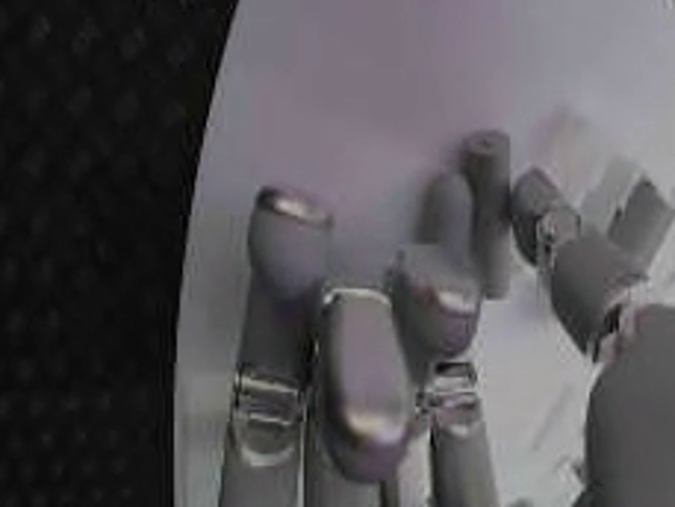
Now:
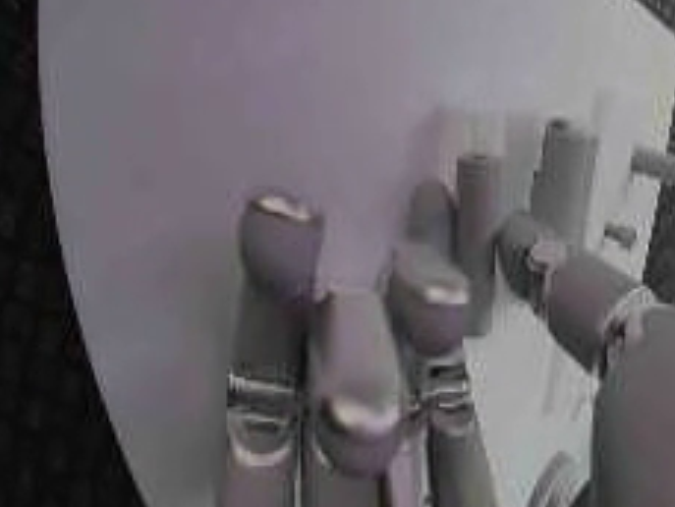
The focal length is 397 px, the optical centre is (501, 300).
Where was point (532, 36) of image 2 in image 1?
[639, 91]
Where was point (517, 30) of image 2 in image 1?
[630, 78]
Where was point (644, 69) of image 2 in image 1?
out of view
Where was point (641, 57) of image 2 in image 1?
out of view
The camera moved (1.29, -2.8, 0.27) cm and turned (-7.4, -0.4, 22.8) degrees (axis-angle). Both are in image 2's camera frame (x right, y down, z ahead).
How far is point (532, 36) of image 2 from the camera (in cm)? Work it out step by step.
Same point in image 1: (639, 91)
Lens distortion: too large to triangulate
Estimated depth: about 15.1 cm
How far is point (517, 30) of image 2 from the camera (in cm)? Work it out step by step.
Same point in image 1: (630, 78)
Lens distortion: too large to triangulate
Estimated depth: about 14.4 cm
